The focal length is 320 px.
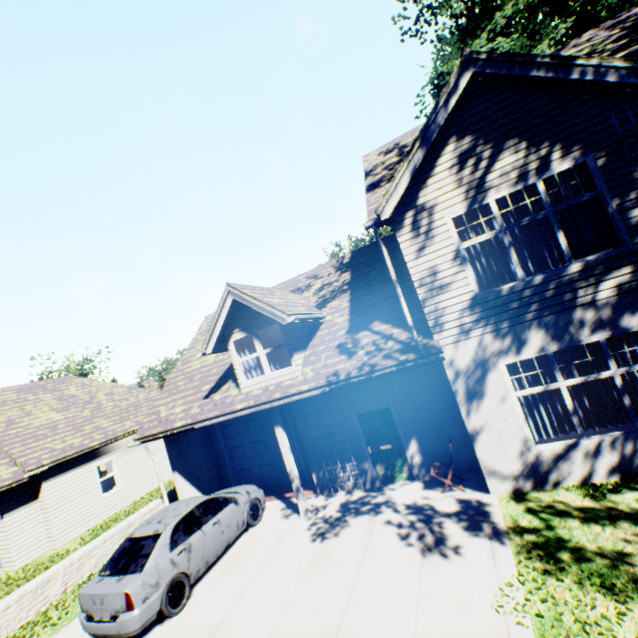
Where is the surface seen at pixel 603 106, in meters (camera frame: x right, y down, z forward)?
(5.63, -4.21, 6.31)

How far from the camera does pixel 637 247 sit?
618 centimetres

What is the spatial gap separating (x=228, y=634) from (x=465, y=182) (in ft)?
33.4

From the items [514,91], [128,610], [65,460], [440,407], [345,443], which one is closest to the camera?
[128,610]

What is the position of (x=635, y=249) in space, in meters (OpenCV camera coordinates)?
(6.14, -1.34, 6.19)

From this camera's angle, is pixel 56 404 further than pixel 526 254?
Yes

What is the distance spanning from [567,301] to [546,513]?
420cm

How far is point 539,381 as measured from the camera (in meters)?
7.16

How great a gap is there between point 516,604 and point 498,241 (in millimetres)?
6589

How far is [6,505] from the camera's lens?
1268 cm

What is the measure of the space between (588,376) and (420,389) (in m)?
3.69

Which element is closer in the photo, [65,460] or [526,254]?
[526,254]

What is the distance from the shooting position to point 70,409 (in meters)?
17.4

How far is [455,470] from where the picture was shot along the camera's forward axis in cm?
866

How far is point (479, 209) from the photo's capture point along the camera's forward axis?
24.3 feet

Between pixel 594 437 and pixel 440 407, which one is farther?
pixel 440 407

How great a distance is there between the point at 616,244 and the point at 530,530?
5930 millimetres

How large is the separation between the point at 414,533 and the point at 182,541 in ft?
17.3

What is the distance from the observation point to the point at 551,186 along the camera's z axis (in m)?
6.93

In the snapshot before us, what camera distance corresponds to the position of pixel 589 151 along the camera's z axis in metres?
6.41

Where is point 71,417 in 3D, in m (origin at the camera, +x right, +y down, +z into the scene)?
(-13.04, 5.17, 16.80)

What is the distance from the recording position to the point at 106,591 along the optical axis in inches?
249

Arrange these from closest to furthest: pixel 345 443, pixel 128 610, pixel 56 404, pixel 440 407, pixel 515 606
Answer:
pixel 515 606 → pixel 128 610 → pixel 440 407 → pixel 345 443 → pixel 56 404
